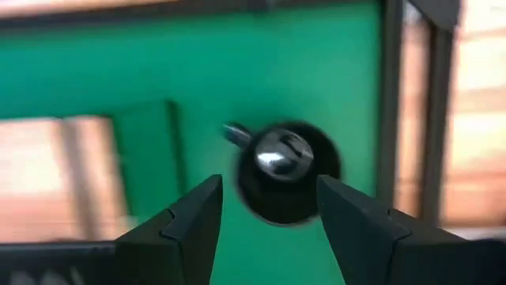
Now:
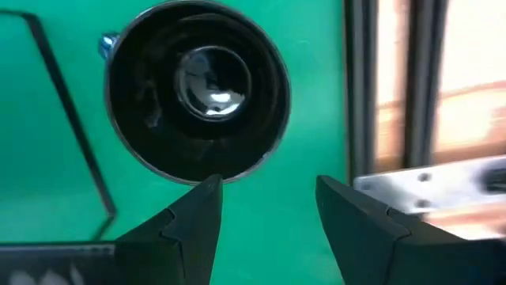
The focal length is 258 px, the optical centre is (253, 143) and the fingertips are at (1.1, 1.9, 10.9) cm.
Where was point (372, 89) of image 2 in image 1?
[397, 168]
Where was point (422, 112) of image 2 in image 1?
[434, 188]
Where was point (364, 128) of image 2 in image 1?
[390, 195]
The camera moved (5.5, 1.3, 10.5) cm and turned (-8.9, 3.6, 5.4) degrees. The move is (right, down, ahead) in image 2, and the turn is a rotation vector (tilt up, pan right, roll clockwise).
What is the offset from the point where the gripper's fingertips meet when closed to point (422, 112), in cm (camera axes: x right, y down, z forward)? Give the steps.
Same point in image 1: (434, 188)
Lens distortion: small
Without the rotation = (434, 188) rotated by (8.9, -3.6, -5.4) degrees = (411, 131)
Disparity in y = 131 - 112 = 19 px
Pixels from centre = 131 - 143 = -12 px
Depth = (focal length · move down - pixels from centre · move ahead) / disparity = (258 · 1.3 - (-12) · 10.5) / 19 = (335.4 - (-126)) / 19 = 461.4 / 19 = 24.3 cm
Right of the camera ≈ 16.2 cm
Down from the camera ≈ -2.9 cm
From the fingertips = (right, down, depth) - fingertips = (16.2, -2.9, 24.3) - (1.1, 1.9, 10.9) = (15.1, -4.8, 13.4) cm
Between the fingers? no
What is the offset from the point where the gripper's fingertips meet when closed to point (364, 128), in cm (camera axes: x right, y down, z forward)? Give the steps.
Same point in image 1: (390, 195)
Lens distortion: small
Without the rotation = (390, 195) rotated by (8.9, -3.6, -5.4) degrees = (370, 142)
Disparity in y = 142 - 128 = 14 px
Pixels from centre = 142 - 143 = -1 px
Depth = (focal length · move down - pixels from centre · move ahead) / disparity = (258 · 1.3 - (-1) · 10.5) / 14 = (335.4 - (-10.5)) / 14 = 345.9 / 14 = 24.7 cm
Right of the camera ≈ 10.8 cm
Down from the camera ≈ -1.4 cm
From the fingertips = (right, down, depth) - fingertips = (10.8, -1.4, 24.7) - (1.1, 1.9, 10.9) = (9.7, -3.3, 13.8) cm
Between the fingers? no
